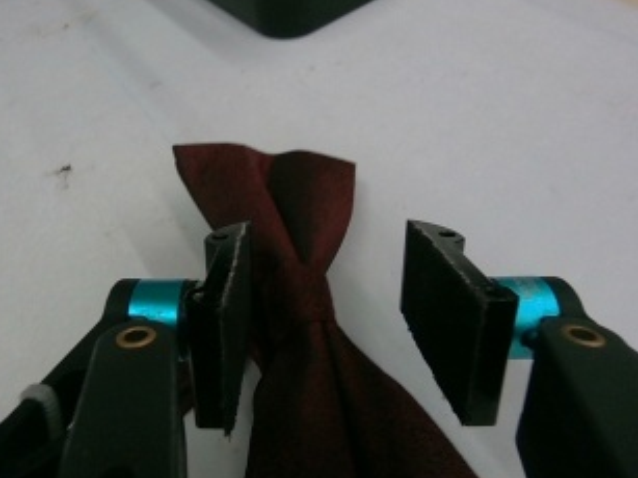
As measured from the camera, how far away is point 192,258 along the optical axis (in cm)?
13.8

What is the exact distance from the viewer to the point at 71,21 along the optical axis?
237 mm

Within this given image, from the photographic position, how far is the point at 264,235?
0.121 metres

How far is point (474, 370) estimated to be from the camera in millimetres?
74

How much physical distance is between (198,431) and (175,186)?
0.299 ft

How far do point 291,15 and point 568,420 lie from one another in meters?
0.196

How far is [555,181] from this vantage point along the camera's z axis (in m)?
0.156

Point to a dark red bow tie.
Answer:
(310,306)

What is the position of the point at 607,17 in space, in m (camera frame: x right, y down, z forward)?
(0.129, -0.099, 0.213)

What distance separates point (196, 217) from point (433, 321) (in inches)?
3.64

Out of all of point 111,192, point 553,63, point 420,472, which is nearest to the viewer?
point 420,472

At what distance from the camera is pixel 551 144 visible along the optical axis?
0.167 m

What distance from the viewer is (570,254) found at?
139mm

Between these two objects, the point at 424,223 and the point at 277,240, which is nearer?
the point at 424,223

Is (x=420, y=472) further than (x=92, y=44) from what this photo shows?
No

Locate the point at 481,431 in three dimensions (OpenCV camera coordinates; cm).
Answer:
(3.7, 4.4, 10.6)

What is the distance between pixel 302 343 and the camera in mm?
98

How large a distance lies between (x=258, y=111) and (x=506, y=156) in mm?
95
